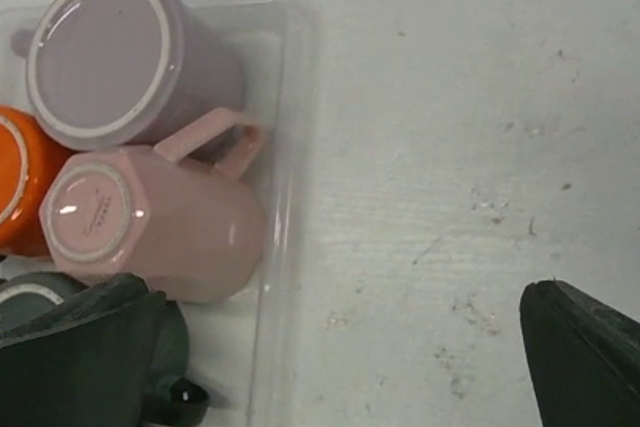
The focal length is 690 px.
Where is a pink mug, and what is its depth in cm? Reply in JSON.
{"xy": [152, 213], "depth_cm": 31.6}
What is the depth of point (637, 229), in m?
0.352
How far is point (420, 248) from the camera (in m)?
0.385
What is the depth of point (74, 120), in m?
0.363
